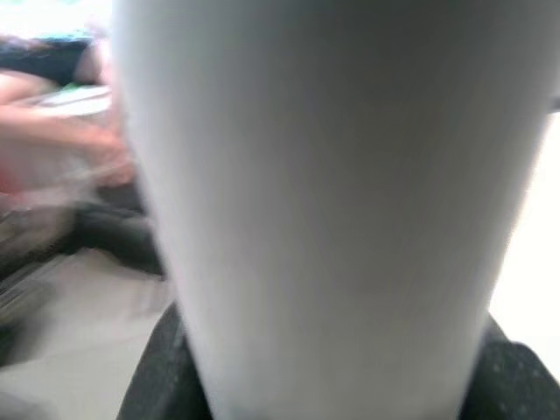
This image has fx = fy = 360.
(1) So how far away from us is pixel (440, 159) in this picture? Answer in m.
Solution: approximately 0.043 metres
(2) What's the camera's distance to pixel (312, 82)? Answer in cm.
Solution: approximately 4.0 centimetres
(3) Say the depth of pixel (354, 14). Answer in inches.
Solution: approximately 1.5 inches
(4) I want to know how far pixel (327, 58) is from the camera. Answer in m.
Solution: approximately 0.039 metres
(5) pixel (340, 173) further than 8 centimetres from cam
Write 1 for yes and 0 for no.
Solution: 0
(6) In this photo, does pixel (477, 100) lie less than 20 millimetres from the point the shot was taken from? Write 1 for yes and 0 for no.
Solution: 0
